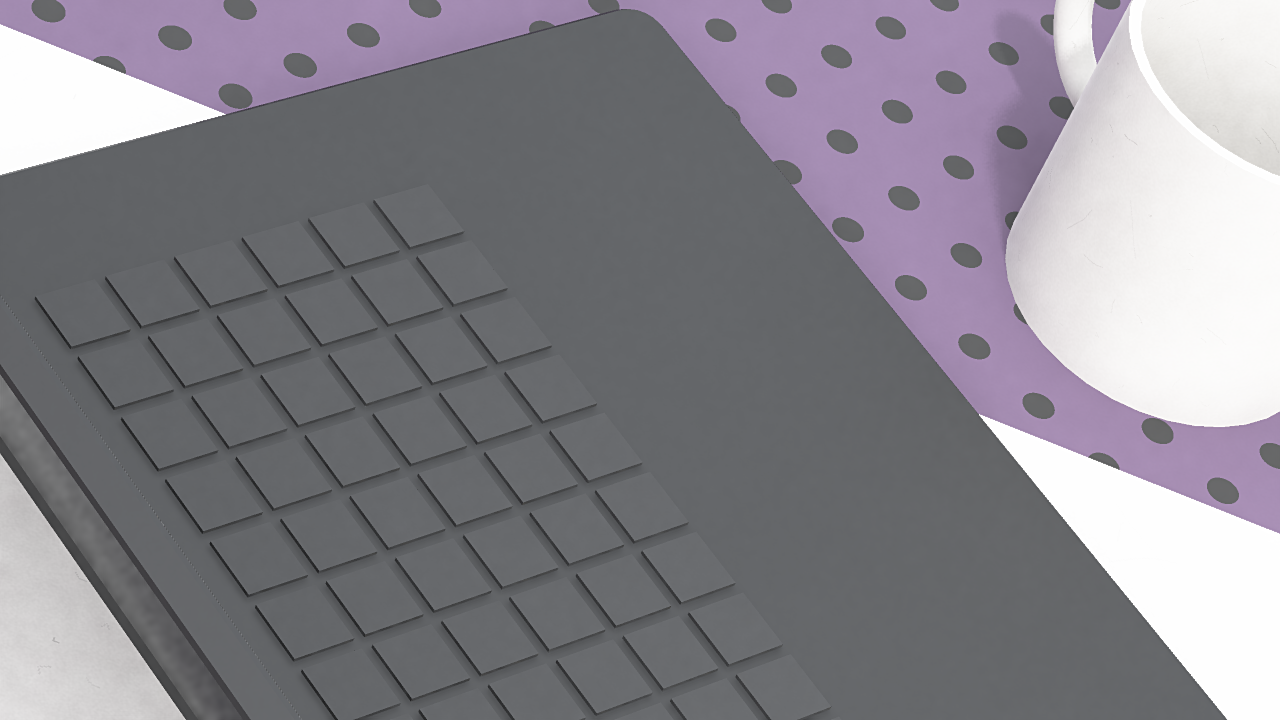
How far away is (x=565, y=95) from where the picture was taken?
1.260m

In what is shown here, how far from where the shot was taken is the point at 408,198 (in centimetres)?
121.6

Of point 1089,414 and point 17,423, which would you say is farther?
point 1089,414

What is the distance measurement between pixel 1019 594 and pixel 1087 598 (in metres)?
0.018

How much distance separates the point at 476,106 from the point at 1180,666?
0.717ft

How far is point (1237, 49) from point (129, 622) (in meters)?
0.343

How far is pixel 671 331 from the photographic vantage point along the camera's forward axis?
3.988 feet

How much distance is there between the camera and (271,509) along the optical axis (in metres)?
1.137

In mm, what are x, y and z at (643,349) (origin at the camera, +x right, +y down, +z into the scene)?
(1, -2, 1209)

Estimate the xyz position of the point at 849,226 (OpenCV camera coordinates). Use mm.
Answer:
(52, -33, 1279)

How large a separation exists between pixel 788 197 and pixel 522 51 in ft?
0.246

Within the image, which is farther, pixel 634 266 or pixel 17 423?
pixel 634 266

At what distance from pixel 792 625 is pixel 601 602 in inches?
1.82

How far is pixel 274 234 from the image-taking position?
119.4cm

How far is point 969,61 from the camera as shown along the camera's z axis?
1337 millimetres

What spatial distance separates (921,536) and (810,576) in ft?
0.113

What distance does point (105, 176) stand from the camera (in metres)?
1.191

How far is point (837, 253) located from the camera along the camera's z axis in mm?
1252

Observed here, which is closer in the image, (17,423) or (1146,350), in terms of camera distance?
(17,423)

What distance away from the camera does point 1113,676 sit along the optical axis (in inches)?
46.65

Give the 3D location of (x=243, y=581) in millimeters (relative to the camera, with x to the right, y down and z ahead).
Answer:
(-86, 48, 1119)
